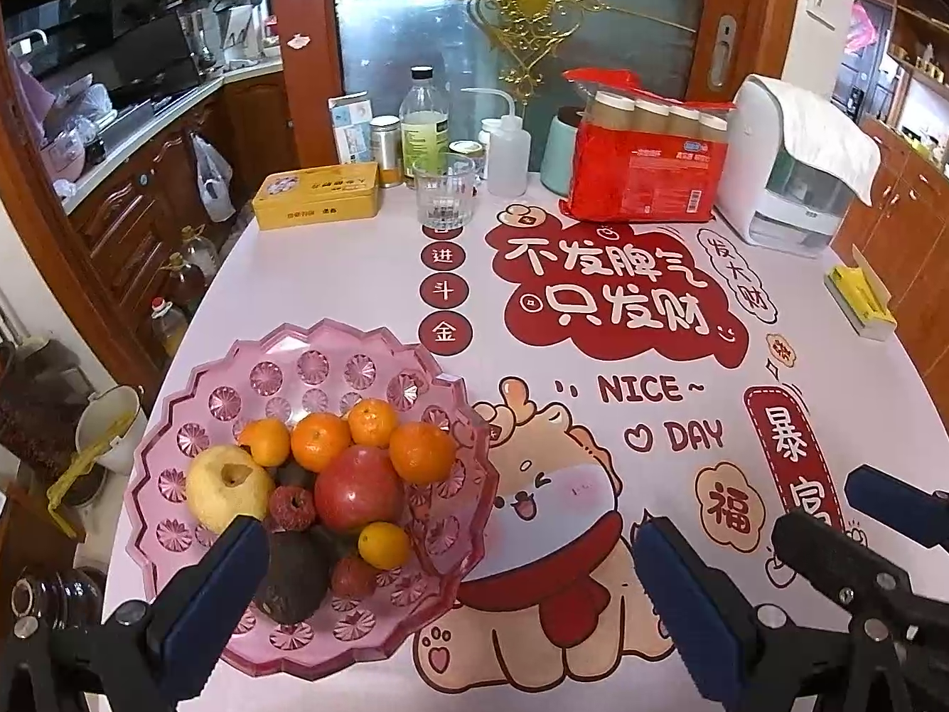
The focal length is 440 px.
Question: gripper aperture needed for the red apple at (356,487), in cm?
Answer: 5.9 cm

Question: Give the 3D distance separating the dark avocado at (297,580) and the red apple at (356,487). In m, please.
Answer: 0.074 m

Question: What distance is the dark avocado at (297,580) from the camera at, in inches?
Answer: 9.0 in

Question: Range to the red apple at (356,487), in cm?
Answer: 27.8 cm

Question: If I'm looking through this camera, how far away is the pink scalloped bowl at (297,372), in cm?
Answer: 36.5 cm

